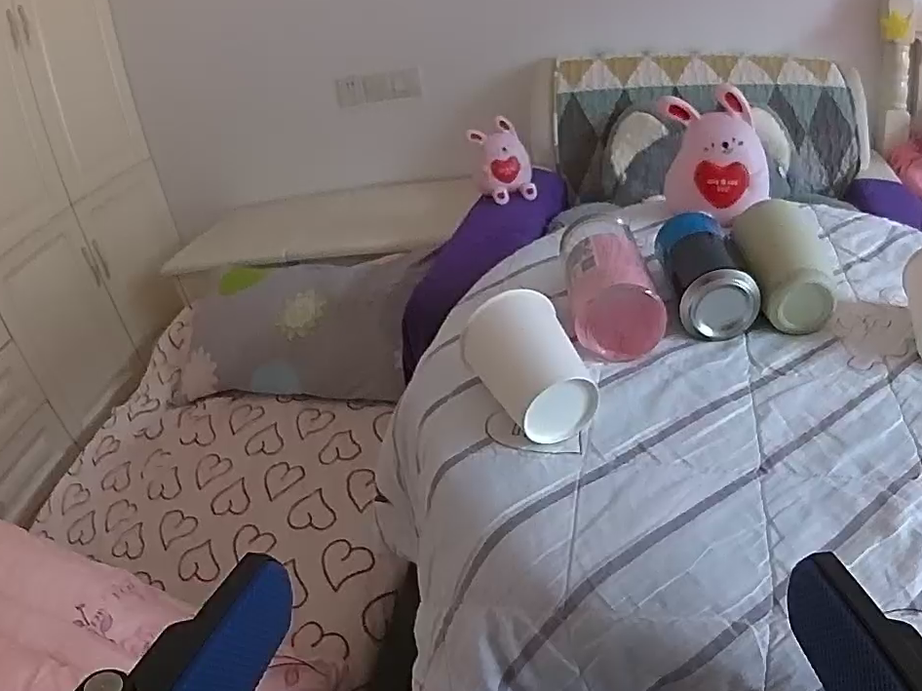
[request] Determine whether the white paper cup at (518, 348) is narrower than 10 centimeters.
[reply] Yes
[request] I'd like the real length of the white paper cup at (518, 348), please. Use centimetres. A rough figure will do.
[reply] 10 centimeters
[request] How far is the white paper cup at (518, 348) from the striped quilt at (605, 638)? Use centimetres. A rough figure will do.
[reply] 18 centimeters
